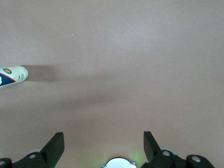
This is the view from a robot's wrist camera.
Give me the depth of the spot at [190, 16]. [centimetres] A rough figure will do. 56 centimetres
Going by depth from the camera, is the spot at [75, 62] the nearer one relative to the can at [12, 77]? Nope
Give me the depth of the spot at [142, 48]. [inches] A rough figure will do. 23 inches
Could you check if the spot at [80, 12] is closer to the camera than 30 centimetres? Nope
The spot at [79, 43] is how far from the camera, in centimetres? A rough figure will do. 59 centimetres
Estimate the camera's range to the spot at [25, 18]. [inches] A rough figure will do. 22 inches
